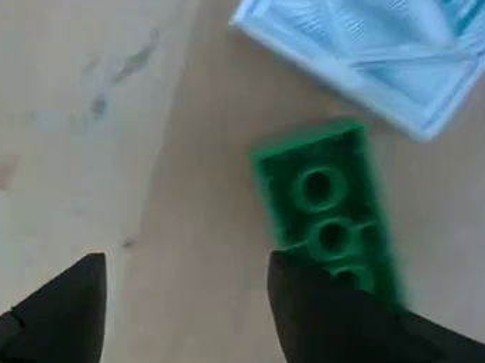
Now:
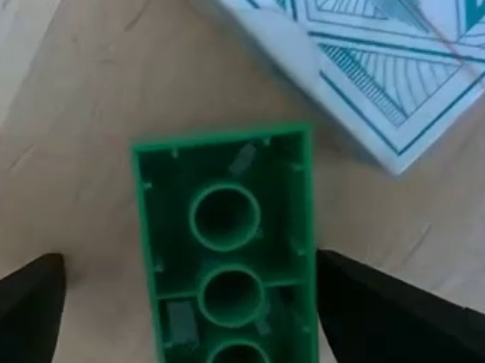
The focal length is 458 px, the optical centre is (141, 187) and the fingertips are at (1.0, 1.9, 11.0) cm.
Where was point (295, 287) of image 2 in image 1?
[373, 227]
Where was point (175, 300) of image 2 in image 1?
[296, 248]
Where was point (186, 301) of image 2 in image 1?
[303, 248]
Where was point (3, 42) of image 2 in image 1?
[148, 104]
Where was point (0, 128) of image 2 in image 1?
[156, 159]
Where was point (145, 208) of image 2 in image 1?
[271, 193]
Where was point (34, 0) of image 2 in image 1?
[165, 75]
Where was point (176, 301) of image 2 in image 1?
[298, 249]
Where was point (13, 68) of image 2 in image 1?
[159, 118]
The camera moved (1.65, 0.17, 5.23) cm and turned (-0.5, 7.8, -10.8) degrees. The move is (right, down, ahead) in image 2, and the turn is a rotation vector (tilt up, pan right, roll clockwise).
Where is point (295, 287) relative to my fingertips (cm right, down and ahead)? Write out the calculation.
Same point in image 1: (373, 227)
Lens distortion: small
Without the rotation = (373, 227) rotated by (0.5, -7.8, 10.8) degrees = (289, 256)
Shift in y = 256 - 287 = -31 px
Pixels from centre = 256 - 187 = 69 px
Depth = (focal length * move down - pixels from centre * move ahead) / shift = (458 * 0.17 - 69 * 5.23) / (-31) = (77.86 - 360.87) / (-31) = -283.01 / (-31) = 9.1 cm
Right of the camera = (x - centre x) * depth / focal length = (295 - 141) * 9.1 / 458 = 3.1 cm
Down from the camera = (y - centre y) * depth / focal length = (287 - 187) * 9.1 / 458 = 2.0 cm
Offset = (right, down, depth) - fingertips = (3.1, 2.0, 9.1) - (1.0, 1.9, 11.0) = (2.1, 0.1, -1.9) cm
Would the fingertips close on that exact spot? maybe
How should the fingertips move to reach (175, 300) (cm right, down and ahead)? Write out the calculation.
Same point in image 1: (296, 248)
Lens distortion: small
Without the rotation = (296, 248) rotated by (0.5, -7.8, 10.8) degrees = (216, 263)
Shift in x = 216 - 175 = 41 px
Pixels from centre = 216 - 141 = 75 px
Depth = (focal length * move right - pixels from centre * move ahead) / shift = (458 * 1.65 - 75 * 5.23) / 41 = (755.7 - 392.25) / 41 = 363.45 / 41 = 8.9 cm
Right of the camera = (x - centre x) * depth / focal length = (175 - 141) * 8.9 / 458 = 0.7 cm
Down from the camera = (y - centre y) * depth / focal length = (300 - 187) * 8.9 / 458 = 2.2 cm
Offset = (right, down, depth) - fingertips = (0.7, 2.2, 8.9) - (1.0, 1.9, 11.0) = (-0.3, 0.3, -2.1) cm
Would the fingertips close on that exact spot? yes
